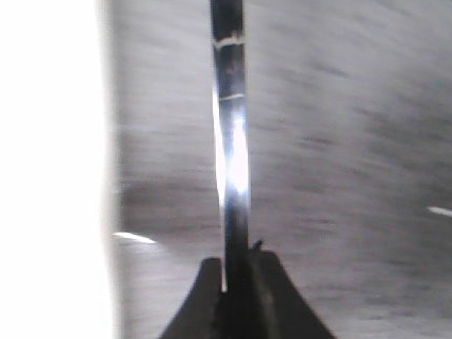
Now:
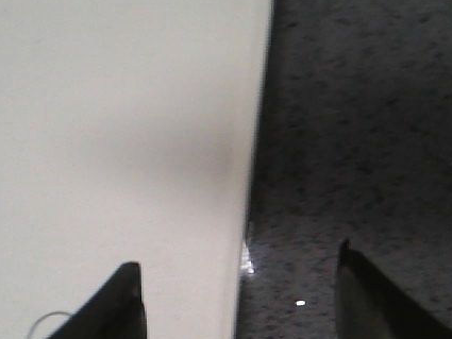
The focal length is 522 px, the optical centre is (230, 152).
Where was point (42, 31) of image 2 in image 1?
out of view
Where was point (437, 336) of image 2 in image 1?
on the gripper
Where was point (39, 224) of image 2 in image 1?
out of view
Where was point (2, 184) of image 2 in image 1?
out of view
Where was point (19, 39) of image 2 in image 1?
out of view
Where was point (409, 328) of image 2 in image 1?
on the gripper
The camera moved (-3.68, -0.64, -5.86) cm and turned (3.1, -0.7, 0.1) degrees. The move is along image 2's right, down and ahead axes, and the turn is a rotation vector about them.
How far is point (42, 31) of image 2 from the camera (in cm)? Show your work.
Match in image 1: out of view, so can't triangulate
Depth: about 21.1 cm
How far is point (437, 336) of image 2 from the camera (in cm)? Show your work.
Match in image 1: it moves with the camera, so can't triangulate
Depth: about 8.0 cm
